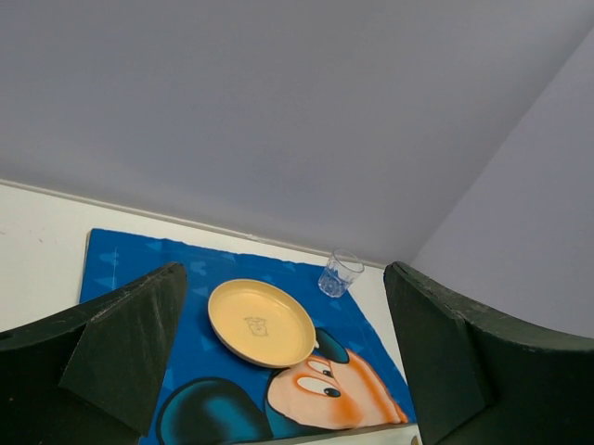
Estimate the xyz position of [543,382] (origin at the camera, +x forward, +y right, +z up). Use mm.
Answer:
(55, 37, -24)

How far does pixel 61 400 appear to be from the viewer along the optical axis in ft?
0.240

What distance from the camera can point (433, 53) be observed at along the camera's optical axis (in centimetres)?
77.5

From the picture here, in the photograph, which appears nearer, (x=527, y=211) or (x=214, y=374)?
(x=214, y=374)

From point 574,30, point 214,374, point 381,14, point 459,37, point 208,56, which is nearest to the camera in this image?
point 214,374

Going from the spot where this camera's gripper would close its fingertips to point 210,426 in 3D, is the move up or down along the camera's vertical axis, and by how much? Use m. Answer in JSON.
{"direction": "down", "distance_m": 0.231}

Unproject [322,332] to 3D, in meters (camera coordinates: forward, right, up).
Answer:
(0.714, 0.045, -0.206)

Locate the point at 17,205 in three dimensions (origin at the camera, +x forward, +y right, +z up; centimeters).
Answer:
(61.0, -48.0, 3.8)

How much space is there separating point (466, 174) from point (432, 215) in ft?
0.489

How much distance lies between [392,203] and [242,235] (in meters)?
0.420

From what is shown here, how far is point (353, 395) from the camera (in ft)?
2.003

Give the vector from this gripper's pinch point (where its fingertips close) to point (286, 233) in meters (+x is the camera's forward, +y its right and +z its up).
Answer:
(0.797, -0.029, 0.002)

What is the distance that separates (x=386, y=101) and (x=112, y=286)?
0.662m

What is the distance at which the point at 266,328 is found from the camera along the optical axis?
0.640m

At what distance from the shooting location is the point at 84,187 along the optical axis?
2.355 feet

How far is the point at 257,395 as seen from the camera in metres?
0.520

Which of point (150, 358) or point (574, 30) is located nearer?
point (150, 358)

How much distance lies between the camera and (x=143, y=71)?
0.633m

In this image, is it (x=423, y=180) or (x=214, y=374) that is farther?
(x=423, y=180)

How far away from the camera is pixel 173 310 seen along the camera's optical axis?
0.444 feet

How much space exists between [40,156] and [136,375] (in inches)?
28.38

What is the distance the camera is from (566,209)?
0.827m

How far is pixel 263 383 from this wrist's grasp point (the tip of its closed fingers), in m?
0.451

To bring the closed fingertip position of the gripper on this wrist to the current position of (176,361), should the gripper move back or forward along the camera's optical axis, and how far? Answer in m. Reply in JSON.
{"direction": "forward", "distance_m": 0.354}

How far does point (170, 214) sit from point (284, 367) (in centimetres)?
43.6

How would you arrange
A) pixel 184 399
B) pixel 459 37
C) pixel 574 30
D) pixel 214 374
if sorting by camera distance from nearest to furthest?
pixel 184 399
pixel 214 374
pixel 459 37
pixel 574 30

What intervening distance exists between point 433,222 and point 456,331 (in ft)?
3.548
